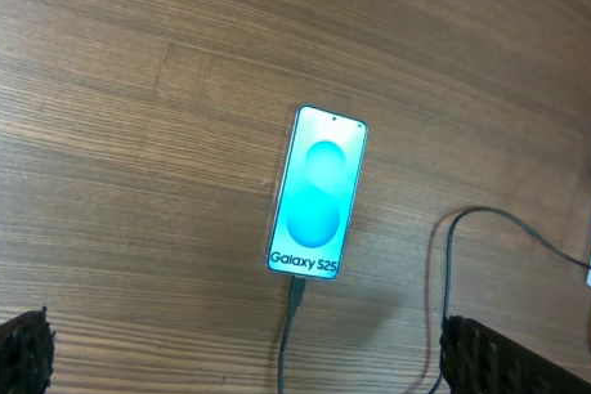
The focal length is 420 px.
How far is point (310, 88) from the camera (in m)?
0.37
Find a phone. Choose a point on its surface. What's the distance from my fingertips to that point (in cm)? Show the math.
Where the fingertips would meet: pixel (250, 336), depth: about 9.5 cm
Phone: pixel (326, 148), depth: about 36.9 cm
Ahead = object depth - fingertip depth = 36.9 - 9.5 = 27.4 cm
Right of the fingertips: about 6.4 cm
Down from the fingertips: about -6.9 cm
Distance = sqrt(ahead^2 + right^2 + down^2) = sqrt(27.4^2 + 6.4^2 + (-6.9)^2) = 29.0 cm
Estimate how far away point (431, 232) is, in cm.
41.9
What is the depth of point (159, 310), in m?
0.34
